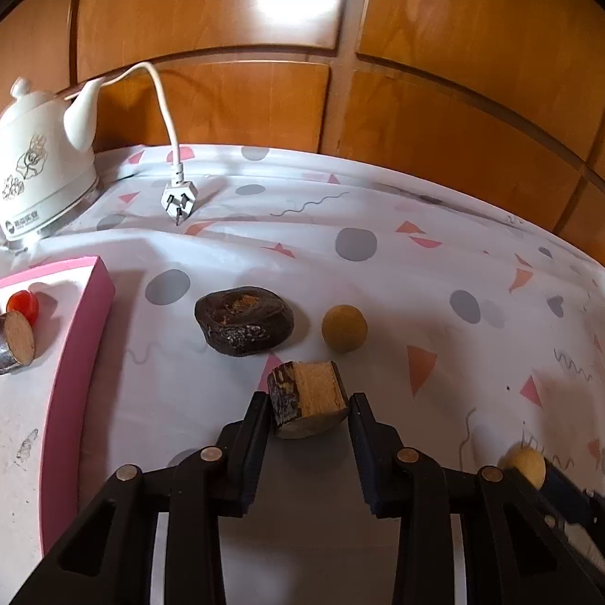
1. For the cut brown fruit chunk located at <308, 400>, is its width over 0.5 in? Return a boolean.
true
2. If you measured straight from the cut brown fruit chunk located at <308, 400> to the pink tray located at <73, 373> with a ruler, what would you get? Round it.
Straight line: 4 in.
